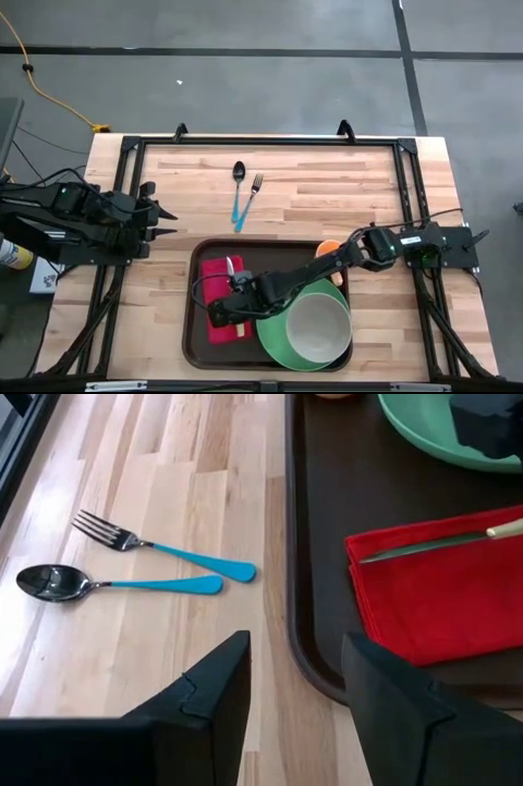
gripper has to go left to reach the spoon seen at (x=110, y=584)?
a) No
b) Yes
b
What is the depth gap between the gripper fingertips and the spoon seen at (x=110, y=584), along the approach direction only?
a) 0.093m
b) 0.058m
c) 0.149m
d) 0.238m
d
